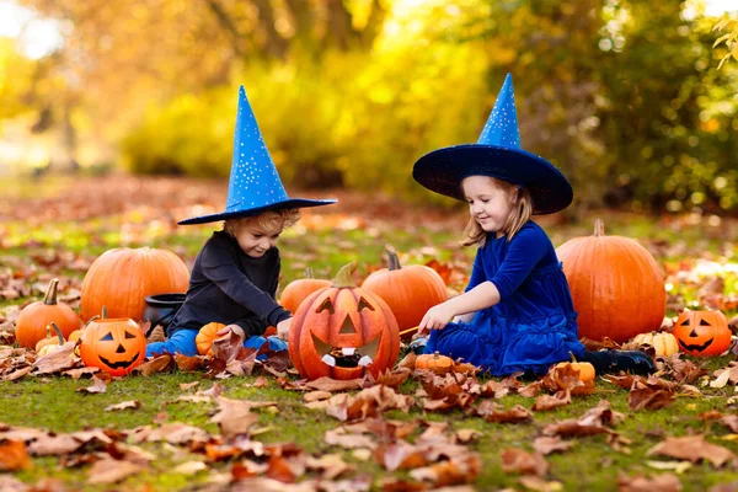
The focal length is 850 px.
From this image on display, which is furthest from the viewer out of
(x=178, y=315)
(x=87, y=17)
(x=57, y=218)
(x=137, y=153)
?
(x=137, y=153)

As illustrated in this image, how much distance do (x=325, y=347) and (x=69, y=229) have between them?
8663 millimetres

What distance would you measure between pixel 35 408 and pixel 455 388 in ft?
5.98

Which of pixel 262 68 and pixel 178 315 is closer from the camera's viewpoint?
pixel 178 315

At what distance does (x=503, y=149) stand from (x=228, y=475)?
7.02 feet

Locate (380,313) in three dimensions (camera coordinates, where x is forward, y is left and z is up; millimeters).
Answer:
(4156, -57, -328)

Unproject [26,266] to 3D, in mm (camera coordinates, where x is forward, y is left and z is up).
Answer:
(8078, 3262, -193)

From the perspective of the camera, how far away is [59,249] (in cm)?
954

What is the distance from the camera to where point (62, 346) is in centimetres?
456

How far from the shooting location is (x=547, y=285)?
4520 mm

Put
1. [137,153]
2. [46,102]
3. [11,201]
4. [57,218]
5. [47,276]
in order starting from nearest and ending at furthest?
[47,276] → [57,218] → [11,201] → [137,153] → [46,102]

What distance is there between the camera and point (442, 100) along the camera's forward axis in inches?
514

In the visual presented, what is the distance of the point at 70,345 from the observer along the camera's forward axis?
4.55 metres

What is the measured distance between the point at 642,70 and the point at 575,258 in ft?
25.7

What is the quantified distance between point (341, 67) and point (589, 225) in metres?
10.3

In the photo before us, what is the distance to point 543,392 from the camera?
3963mm

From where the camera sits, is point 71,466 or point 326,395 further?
point 326,395

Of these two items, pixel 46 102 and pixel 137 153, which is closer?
pixel 137 153

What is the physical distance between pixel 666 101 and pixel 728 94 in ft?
2.87

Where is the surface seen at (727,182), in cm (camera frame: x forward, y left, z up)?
(1267, -536, 95)

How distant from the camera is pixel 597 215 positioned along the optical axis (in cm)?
1245

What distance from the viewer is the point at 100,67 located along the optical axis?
3938 cm

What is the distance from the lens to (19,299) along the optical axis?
21.1 feet
